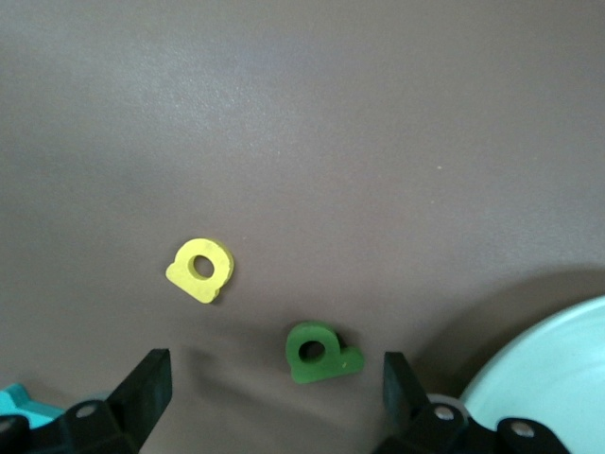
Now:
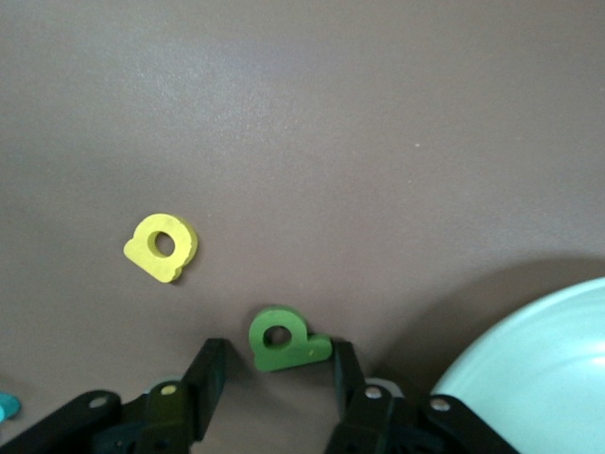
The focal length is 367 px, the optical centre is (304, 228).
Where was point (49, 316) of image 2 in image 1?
[96, 335]
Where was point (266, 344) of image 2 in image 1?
[301, 358]
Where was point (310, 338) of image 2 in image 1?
[343, 351]
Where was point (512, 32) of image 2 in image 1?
[528, 57]
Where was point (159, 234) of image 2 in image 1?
[198, 257]
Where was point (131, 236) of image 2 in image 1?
[173, 260]
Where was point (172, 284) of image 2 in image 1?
[212, 304]
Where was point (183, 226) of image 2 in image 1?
[222, 250]
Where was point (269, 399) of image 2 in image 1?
[305, 408]
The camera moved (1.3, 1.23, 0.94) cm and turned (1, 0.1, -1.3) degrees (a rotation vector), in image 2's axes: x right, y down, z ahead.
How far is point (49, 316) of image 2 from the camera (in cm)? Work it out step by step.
Match in image 1: (96, 335)
Lens distortion: small
With the camera's turn undone = (96, 335) rotated by (-1, -0.1, 1.3) degrees = (92, 337)
Shift in x = 92 - 49 = 43 px
Pixels from centre = 92 - 304 = -212 px
Depth = (focal length · move right - pixels from centre · move ahead) / shift = (367 · 1.3 - (-212) · 0.94) / 43 = (477.1 - (-199.28)) / 43 = 676.38 / 43 = 15.7 cm
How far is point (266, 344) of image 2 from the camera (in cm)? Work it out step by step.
Match in image 1: (301, 358)
Lens distortion: small
With the camera's turn undone = (301, 358) rotated by (-1, -0.1, 1.3) degrees = (297, 365)
Shift in x = 297 - 266 = 31 px
Pixels from centre = 297 - 304 = -7 px
Depth = (focal length · move right - pixels from centre · move ahead) / shift = (367 · 1.3 - (-7) · 0.94) / 31 = (477.1 - (-6.58)) / 31 = 483.68 / 31 = 15.6 cm
